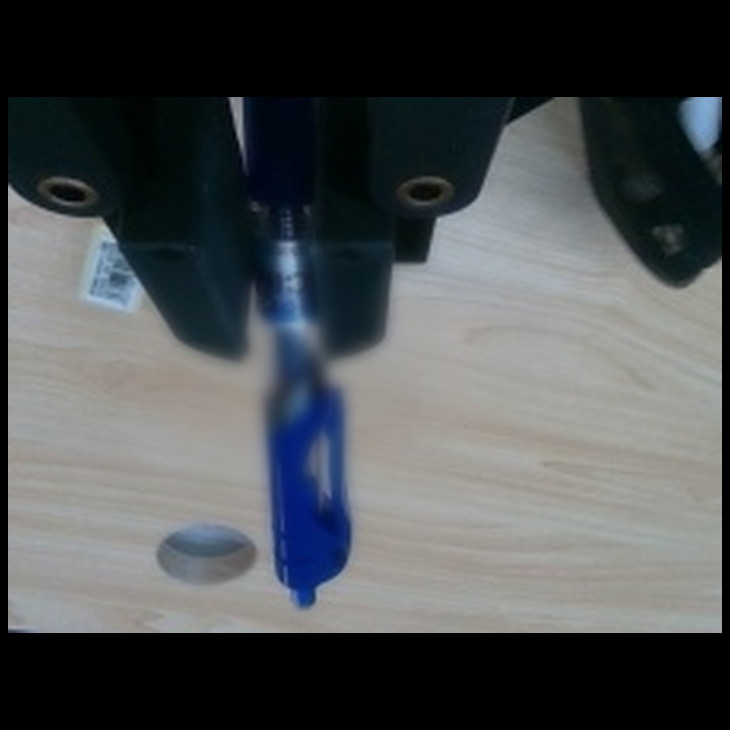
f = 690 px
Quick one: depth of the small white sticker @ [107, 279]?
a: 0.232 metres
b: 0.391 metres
a
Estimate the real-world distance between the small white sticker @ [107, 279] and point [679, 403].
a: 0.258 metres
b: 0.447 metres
a
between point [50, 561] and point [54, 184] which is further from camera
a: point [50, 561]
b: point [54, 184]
a
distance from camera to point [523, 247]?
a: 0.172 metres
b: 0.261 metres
b
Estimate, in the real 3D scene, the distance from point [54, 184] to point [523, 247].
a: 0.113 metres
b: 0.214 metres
b
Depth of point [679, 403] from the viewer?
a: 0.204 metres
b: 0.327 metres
b
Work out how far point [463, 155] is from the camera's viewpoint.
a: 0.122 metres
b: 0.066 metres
b
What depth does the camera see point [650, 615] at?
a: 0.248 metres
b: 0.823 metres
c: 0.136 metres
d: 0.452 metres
d
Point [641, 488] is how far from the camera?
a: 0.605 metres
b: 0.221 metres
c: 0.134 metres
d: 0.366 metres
d
